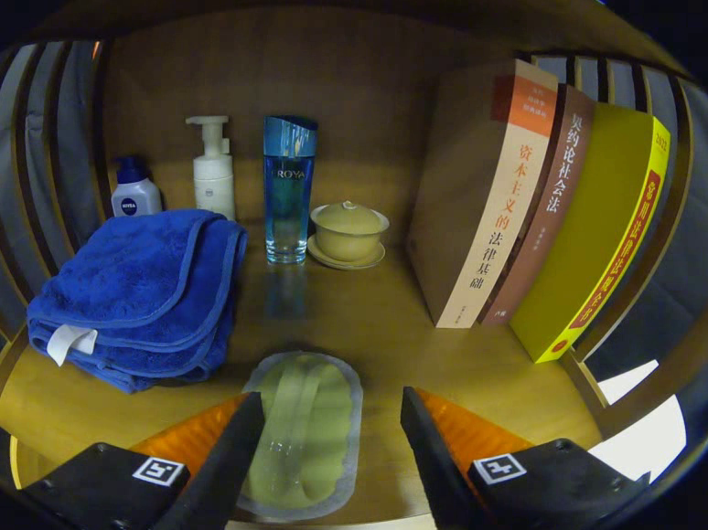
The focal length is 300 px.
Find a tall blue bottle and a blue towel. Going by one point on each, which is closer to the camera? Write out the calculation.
Tall blue bottle: at (291, 132), depth ≈ 24.5 cm
Blue towel: at (141, 288), depth ≈ 17.6 cm
Depths: 17.6 < 24.5
Closer to the camera: blue towel
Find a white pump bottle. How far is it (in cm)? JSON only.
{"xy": [214, 162], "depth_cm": 27.9}
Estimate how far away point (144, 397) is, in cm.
16.9
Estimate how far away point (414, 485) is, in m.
0.137
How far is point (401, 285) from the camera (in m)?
0.326
